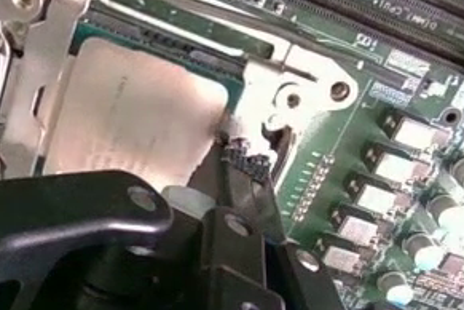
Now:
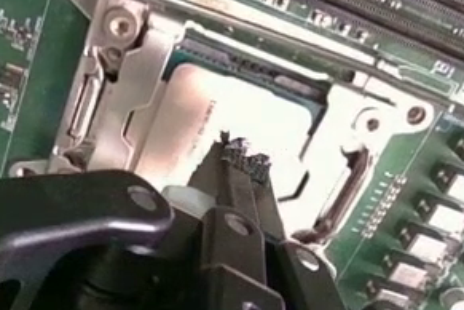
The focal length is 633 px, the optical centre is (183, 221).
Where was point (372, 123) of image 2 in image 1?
[293, 100]
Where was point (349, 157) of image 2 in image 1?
[273, 135]
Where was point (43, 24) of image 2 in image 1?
out of view
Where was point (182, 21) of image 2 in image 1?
out of view
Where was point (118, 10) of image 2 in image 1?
out of view
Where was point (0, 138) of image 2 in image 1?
out of view
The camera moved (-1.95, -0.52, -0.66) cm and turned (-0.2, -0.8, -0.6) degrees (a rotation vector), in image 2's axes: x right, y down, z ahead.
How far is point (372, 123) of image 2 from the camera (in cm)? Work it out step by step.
In image 1: (293, 100)
Lens distortion: small
With the camera's turn undone = (293, 100) rotated by (0.2, 0.8, 0.6) degrees = (303, 99)
Parallax in x = 303 - 372 = -69 px
Pixels from centre = 303 - 183 = 120 px
Depth = (focal length * move right - pixels from centre * move ahead) / parallax = (633 * (-1.95) - 120 * (-0.66)) / (-69) = (-1234.35 - (-79.2)) / (-69) = -1155.15 / (-69) = 16.7 cm
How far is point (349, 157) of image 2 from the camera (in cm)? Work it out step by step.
In image 1: (273, 135)
Lens distortion: small
With the camera's turn undone = (273, 135) rotated by (0.2, 0.8, 0.6) degrees = (283, 134)
Parallax in x = 283 - 349 = -66 px
Pixels from centre = 283 - 183 = 100 px
Depth = (focal length * move right - pixels from centre * move ahead) / parallax = (633 * (-1.95) - 100 * (-0.66)) / (-66) = (-1234.35 - (-66)) / (-66) = -1168.35 / (-66) = 17.7 cm
